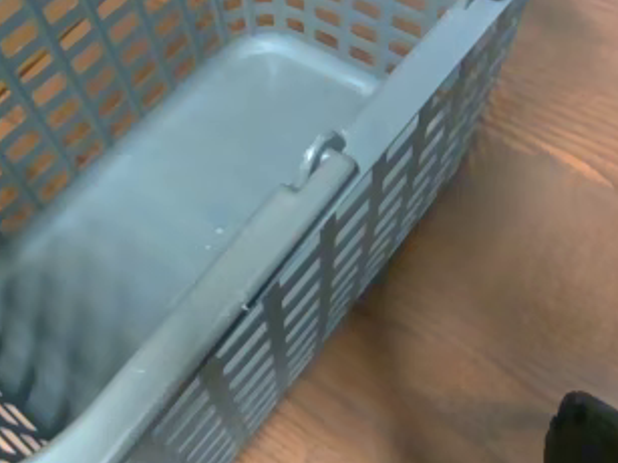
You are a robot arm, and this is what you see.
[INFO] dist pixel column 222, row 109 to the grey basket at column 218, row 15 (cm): 7.9
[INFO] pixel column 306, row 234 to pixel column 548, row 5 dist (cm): 52.7
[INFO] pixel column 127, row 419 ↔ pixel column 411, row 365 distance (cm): 31.2
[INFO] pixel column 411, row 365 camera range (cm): 44.8
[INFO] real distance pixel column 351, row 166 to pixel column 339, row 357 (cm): 27.6
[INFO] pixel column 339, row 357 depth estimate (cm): 45.3
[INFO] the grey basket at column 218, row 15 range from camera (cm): 52.7
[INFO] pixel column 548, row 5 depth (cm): 61.4
